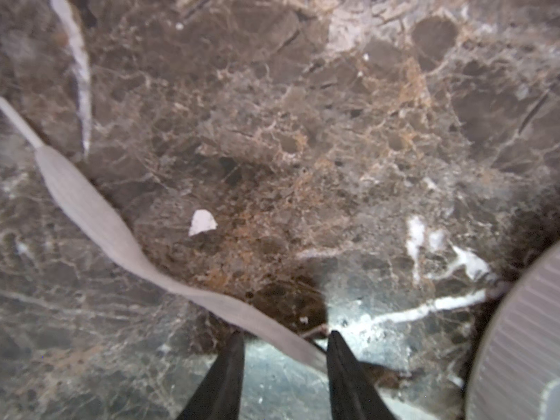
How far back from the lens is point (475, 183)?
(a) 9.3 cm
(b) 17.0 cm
a
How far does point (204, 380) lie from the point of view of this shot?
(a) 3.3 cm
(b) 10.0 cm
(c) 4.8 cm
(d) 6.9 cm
d
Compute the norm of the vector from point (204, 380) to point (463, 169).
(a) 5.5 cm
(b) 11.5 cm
b
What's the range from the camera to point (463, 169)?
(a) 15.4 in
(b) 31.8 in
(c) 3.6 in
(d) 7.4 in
c
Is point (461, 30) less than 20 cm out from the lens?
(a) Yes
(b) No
a
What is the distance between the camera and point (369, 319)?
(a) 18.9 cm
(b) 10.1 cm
b
